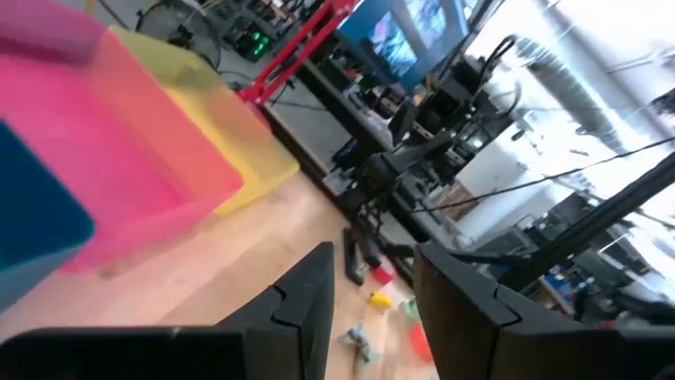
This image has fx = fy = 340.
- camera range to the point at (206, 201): 0.295 m
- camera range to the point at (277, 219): 0.526 m
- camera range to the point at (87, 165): 0.317 m
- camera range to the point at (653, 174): 0.629 m
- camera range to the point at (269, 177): 0.578 m
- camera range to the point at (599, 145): 4.278 m
